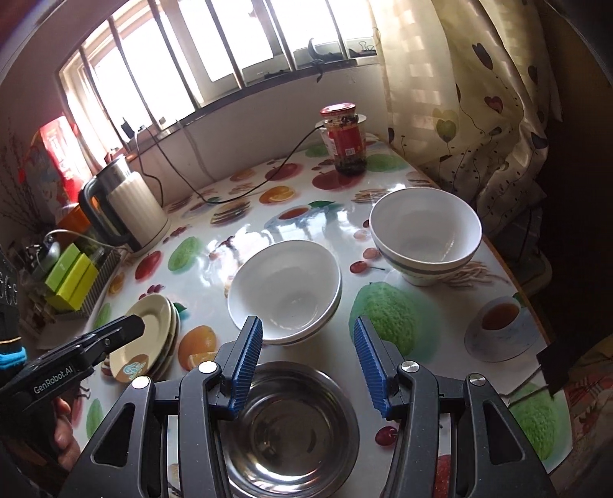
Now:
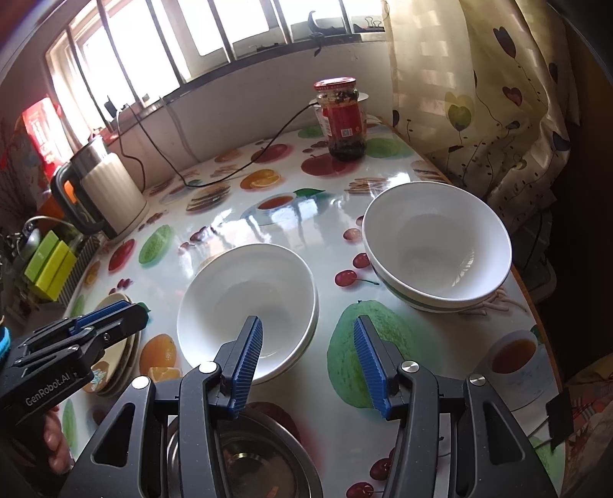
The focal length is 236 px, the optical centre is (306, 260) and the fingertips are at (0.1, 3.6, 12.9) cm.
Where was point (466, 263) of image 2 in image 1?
[449, 244]
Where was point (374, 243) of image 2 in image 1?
[380, 236]
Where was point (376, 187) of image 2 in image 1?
[377, 196]
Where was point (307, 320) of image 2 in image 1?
[332, 296]
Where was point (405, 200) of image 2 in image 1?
[400, 203]
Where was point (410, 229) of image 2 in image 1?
[405, 223]
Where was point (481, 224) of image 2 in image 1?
[459, 214]
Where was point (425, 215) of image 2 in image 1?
[416, 212]
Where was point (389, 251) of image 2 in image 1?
[390, 240]
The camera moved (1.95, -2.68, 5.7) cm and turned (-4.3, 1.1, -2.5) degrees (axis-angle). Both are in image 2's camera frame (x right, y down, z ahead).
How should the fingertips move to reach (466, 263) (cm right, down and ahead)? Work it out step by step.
Match in image 1: (449, 244)
Lens distortion: too large to triangulate
Depth by eye: about 15.1 cm
Right of the camera: about 12.3 cm
Down from the camera: about 0.3 cm
From the fingertips = (right, down, depth) - fingertips = (12.3, 0.3, 15.1) - (0.1, 3.6, 12.9) = (12.2, -3.3, 2.2) cm
Between the fingers? no
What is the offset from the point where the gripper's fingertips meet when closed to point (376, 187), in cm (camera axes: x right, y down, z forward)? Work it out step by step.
Match in image 1: (377, 196)
Lens distortion: small
Without the rotation = (377, 196) rotated by (4.3, -1.1, 2.5) degrees = (377, 180)
Shift in y = 180 - 187 = -7 px, too small to triangulate
Depth by eye: about 29.9 cm
Right of the camera: about 9.5 cm
Down from the camera: about -9.9 cm
From the fingertips = (right, down, depth) - fingertips = (9.5, -9.9, 29.9) - (0.1, 3.6, 12.9) = (9.4, -13.5, 17.0) cm
Between the fingers? no
